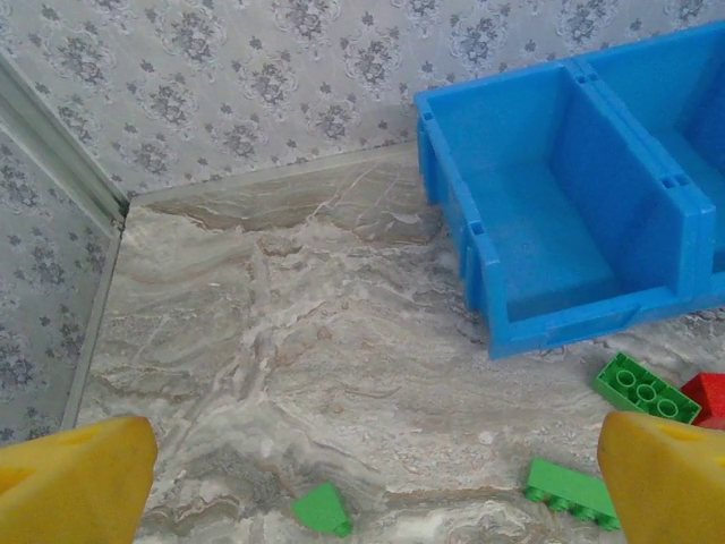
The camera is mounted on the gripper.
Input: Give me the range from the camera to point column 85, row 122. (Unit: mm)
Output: Depth: 499 mm.
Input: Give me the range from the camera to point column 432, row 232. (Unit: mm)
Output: Depth: 465 mm.
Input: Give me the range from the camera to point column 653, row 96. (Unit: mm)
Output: Depth: 457 mm.
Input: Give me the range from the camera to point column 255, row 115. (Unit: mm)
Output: Depth: 516 mm.
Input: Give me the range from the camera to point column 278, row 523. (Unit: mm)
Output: Depth: 334 mm.
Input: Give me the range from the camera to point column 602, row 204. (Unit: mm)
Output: Depth: 402 mm.
